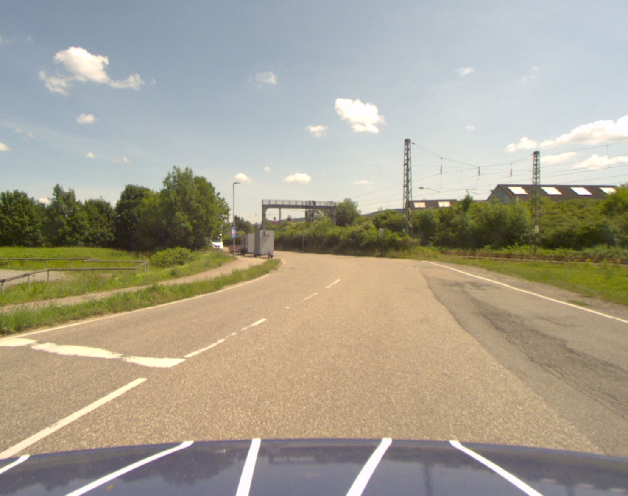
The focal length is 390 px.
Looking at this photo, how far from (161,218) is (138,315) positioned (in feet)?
121

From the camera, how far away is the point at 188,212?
4015 cm

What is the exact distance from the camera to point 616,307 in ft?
36.5

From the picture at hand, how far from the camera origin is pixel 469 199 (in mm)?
60894

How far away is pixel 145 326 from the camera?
7851 mm

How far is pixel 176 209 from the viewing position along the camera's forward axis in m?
43.5

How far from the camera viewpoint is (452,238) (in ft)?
194

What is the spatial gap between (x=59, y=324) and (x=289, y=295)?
687 cm

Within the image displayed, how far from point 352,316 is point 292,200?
7059 cm

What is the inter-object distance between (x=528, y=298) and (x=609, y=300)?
189 cm

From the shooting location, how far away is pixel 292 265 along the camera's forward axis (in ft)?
89.7

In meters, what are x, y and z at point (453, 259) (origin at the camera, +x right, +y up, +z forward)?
(10.27, -0.87, 31.47)

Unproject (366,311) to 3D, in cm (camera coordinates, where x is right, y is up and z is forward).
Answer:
(118, -155, 983)

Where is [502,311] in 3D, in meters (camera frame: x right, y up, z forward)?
(4.42, -1.52, 10.15)

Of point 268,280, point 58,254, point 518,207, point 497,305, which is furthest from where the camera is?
point 518,207

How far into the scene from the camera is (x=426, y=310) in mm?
10125

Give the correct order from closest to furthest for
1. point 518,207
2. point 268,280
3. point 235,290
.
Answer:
point 235,290
point 268,280
point 518,207

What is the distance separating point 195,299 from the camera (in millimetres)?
11700

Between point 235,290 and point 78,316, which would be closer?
point 78,316

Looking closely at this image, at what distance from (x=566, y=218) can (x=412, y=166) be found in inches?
936

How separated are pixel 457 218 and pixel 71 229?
61851 millimetres

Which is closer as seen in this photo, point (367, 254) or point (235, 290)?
point (235, 290)

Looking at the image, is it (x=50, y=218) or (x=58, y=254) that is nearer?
(x=58, y=254)
